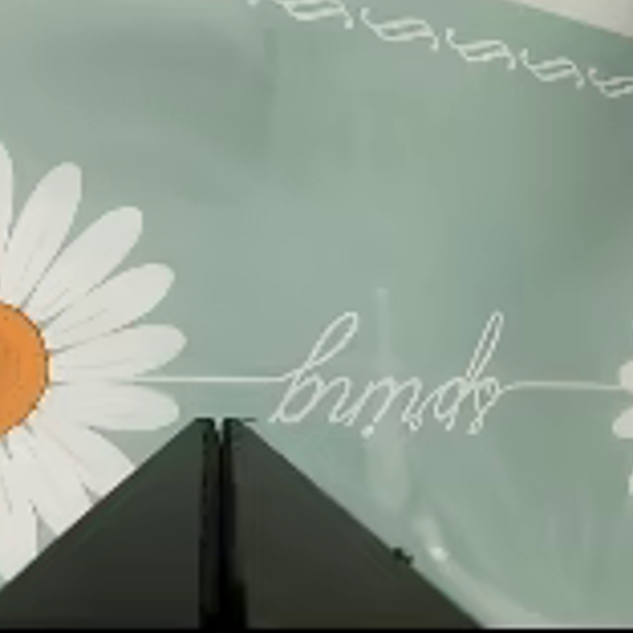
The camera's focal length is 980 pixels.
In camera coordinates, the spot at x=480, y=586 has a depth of 36 cm.
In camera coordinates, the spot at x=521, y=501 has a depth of 37 cm.
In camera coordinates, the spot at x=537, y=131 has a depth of 35 cm.
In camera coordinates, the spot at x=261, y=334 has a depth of 29 cm.
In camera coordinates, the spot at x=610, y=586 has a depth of 40 cm.
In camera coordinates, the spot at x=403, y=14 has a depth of 31 cm.
